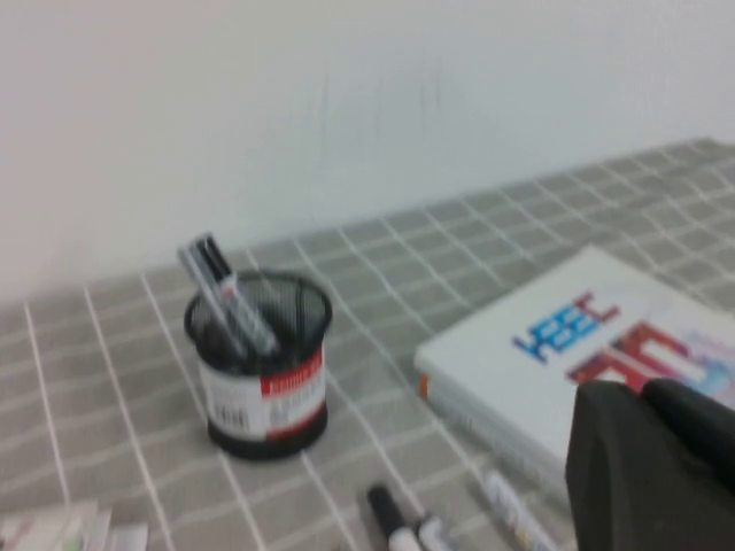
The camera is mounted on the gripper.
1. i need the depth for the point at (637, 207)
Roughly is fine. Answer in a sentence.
Along the camera's viewing axis, the point at (637, 207) is 72 centimetres out.
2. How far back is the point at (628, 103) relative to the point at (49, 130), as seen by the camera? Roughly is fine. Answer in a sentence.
The offset in depth of the point at (628, 103) relative to the point at (49, 130) is 26 centimetres.
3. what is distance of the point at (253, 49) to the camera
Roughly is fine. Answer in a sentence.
The camera is separated from the point at (253, 49) by 56 centimetres.
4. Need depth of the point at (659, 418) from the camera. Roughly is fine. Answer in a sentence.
From the viewpoint of this photo, the point at (659, 418) is 10 centimetres away.
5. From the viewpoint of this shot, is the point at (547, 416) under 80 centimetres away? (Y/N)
Y.
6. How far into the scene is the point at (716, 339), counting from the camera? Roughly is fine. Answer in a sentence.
The distance between the lens and the point at (716, 339) is 52 centimetres.
